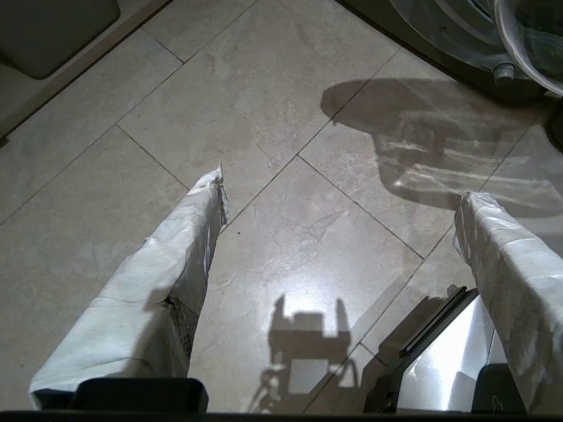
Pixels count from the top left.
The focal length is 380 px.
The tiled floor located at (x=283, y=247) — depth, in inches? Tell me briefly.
The tiled floor located at (x=283, y=247) is at a depth of 30.3 in.
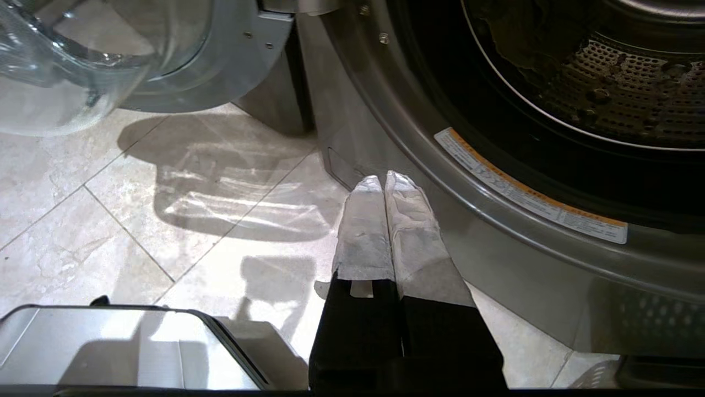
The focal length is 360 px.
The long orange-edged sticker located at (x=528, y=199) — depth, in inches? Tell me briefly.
The long orange-edged sticker located at (x=528, y=199) is at a depth of 16.8 in.
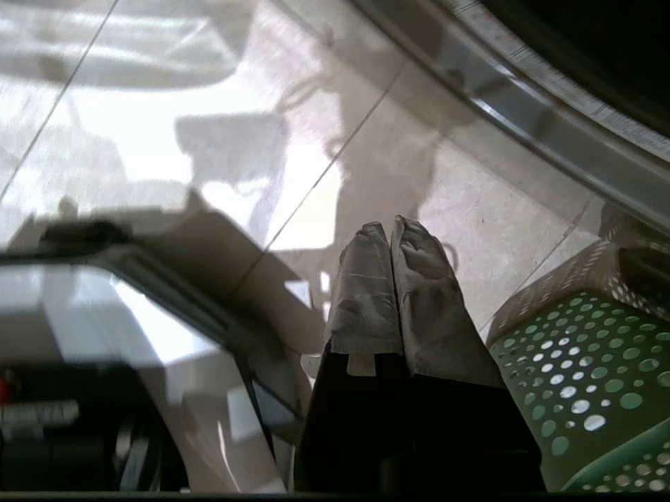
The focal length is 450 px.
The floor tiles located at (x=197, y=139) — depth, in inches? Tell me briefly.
The floor tiles located at (x=197, y=139) is at a depth of 24.4 in.
